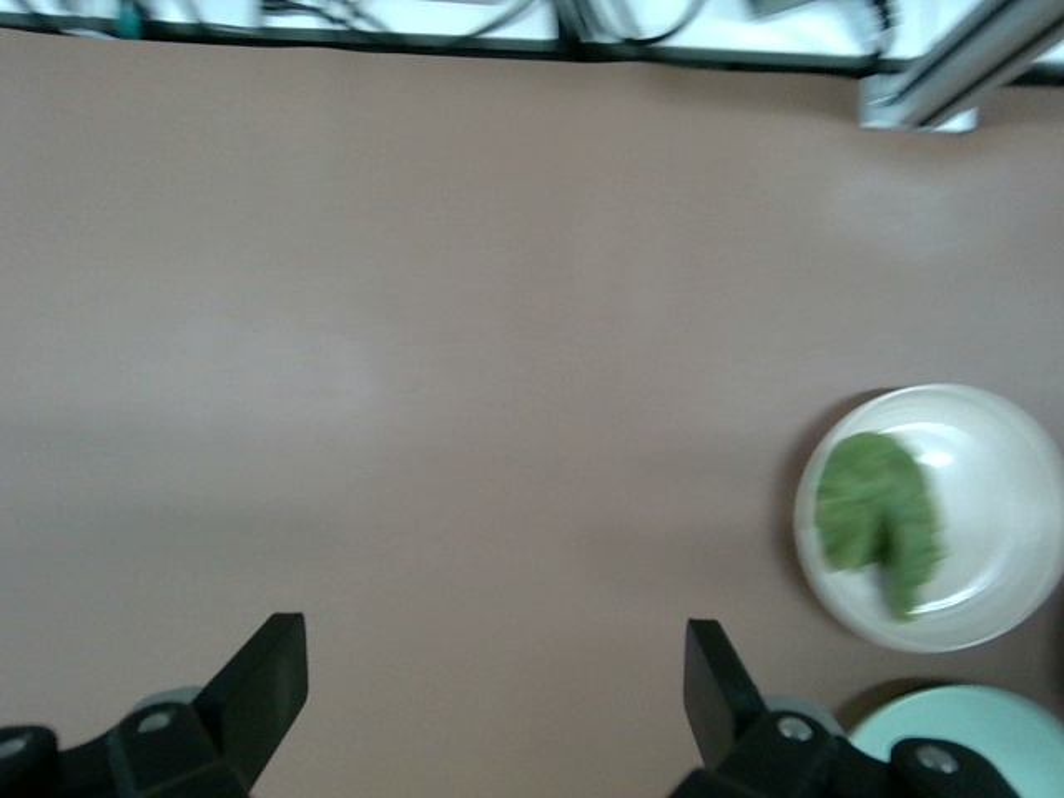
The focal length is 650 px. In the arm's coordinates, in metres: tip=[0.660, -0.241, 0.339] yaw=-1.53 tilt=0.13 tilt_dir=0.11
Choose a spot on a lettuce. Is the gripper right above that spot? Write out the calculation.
Lettuce: at (876, 517)
Going straight down, the gripper lands at: (529, 502)
Offset right in the picture ~ 0.259 m
Offset up in the picture ~ -0.014 m
Picture right, in the arm's axes = (cos(yaw), sin(yaw)) = (cos(-1.53), sin(-1.53)) = (0.041, -0.999)
Picture up, in the arm's axes = (-sin(yaw), cos(yaw)) = (0.999, 0.041)
Move = offset right * picture right + offset up * picture up = 0.259 * (0.041, -0.999) + (-0.014) * (0.999, 0.041) = (-0.003, -0.259) m
Target = tip + move = (0.660, -0.241) + (-0.003, -0.259) = (0.657, -0.500) m
Length of the move = sqrt((-0.003)**2 + (-0.259)**2) = 0.259 m
Lined up (within 0.02 m)? 0.259 >= 0.02, so no
